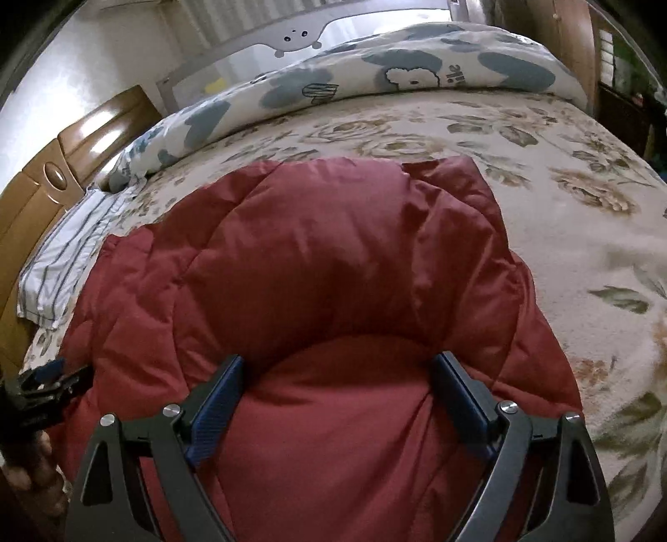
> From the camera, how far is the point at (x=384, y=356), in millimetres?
About 107mm
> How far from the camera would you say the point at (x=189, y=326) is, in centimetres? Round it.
About 12cm
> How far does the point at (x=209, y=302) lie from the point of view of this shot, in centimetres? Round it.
About 12cm
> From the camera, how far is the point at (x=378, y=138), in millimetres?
About 388mm
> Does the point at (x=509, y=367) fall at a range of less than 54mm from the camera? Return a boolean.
False
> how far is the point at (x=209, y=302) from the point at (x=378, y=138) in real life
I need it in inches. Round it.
About 16in
